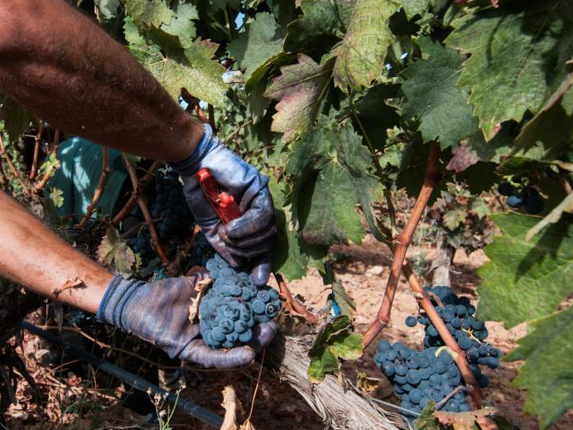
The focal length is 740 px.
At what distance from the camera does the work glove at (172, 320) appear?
89.9cm

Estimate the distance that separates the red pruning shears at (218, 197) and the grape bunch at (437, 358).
32.6cm

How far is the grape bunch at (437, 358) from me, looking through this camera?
88.3cm

